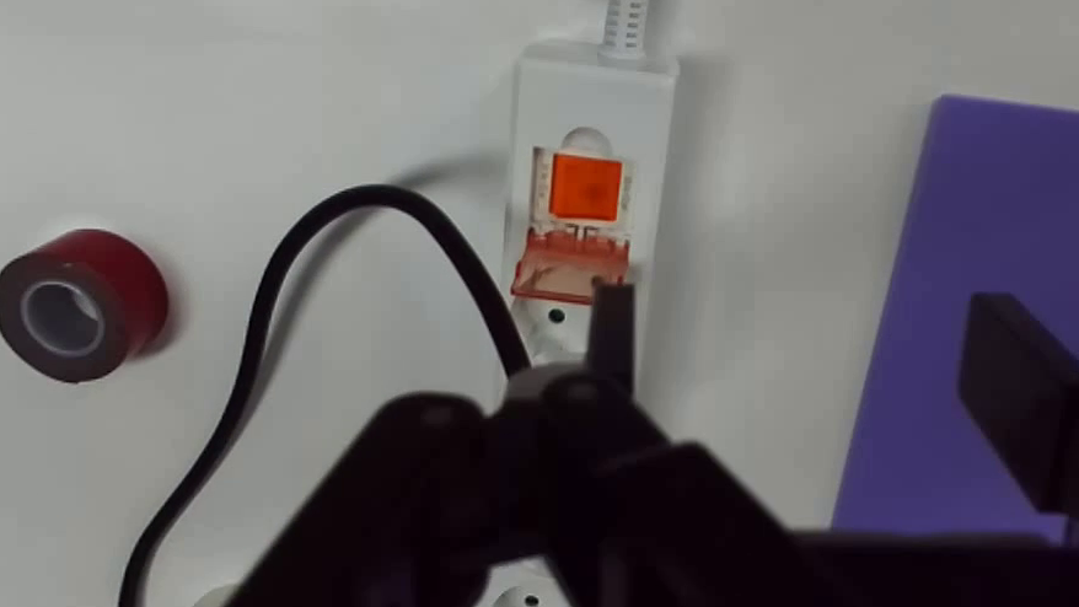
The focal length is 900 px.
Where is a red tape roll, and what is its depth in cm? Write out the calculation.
Position in the image: (76, 291)
Edges: (49, 242), (113, 369)
Size in pixels = √((113 − 49)² + (369 − 242)²) = 142 px
Real size ≈ 4.9 cm
Depth = focal length × real size / size in pixels = 900 × 4.9 / 142 = 31.1 cm
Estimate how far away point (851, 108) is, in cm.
29.9
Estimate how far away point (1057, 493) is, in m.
0.13
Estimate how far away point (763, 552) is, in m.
0.09
